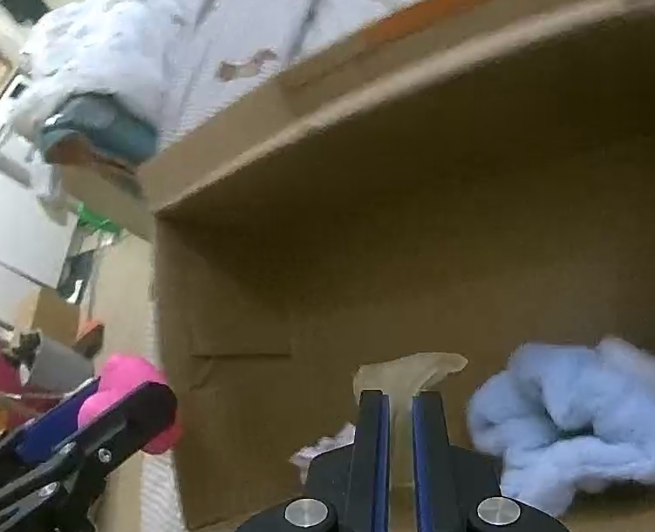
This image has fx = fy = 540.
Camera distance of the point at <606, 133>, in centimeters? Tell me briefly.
Looking through the camera, the point at <606, 133> is about 23.1 cm away.
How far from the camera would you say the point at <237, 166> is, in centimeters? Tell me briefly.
The z-distance from the camera to the point at <237, 166> is 25.1 cm.
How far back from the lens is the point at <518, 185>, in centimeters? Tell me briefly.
The range from the camera to the point at <518, 185> is 26.6 cm.
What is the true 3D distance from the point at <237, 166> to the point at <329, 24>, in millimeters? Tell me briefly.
Going straight from the point at <237, 166> to the point at <329, 24> covers 455 mm.
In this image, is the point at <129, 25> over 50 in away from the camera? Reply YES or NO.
NO
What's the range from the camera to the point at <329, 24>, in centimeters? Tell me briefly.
Looking through the camera, the point at <329, 24> is about 62.6 cm away.
